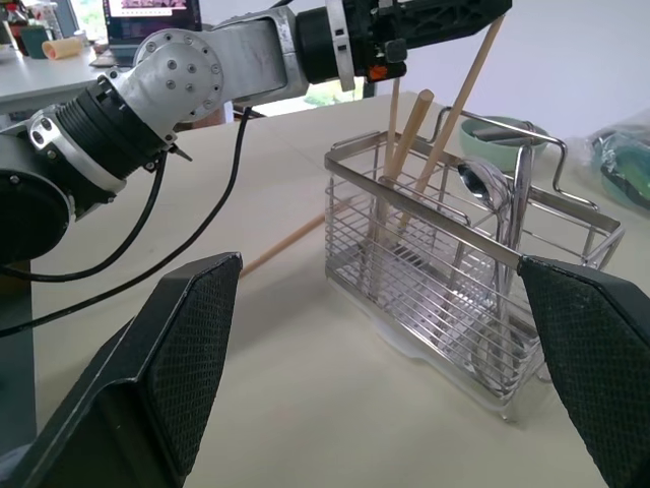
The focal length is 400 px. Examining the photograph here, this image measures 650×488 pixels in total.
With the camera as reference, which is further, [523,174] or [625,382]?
[523,174]

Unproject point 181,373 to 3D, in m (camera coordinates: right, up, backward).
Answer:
(-0.023, -0.022, -0.067)

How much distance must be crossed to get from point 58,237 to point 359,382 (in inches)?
8.95

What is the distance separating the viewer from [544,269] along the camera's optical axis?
0.297ft

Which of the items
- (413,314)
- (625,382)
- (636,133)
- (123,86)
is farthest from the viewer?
(636,133)

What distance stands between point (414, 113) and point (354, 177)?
3.21 inches

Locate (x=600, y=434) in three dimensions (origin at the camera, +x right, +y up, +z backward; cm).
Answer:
(5.0, -3.4, -7.1)

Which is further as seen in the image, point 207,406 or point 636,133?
point 636,133

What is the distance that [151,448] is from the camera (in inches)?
2.44

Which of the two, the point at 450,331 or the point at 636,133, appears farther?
the point at 636,133

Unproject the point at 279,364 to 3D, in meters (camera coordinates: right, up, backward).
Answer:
(-0.032, -0.097, -0.320)

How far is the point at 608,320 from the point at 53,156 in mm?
271

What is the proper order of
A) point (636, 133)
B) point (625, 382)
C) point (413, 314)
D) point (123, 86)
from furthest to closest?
point (636, 133) > point (413, 314) > point (123, 86) > point (625, 382)

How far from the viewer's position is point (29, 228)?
225 mm

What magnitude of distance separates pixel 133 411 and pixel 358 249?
321mm

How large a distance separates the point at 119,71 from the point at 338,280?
0.802ft

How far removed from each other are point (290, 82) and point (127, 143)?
0.362 feet

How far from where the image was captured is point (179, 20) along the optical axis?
1.316 metres

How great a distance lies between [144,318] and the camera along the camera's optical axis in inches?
2.64

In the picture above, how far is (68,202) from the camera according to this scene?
23.6cm

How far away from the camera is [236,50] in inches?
9.77

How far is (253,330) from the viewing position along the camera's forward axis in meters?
0.348

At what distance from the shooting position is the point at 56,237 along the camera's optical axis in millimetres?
235
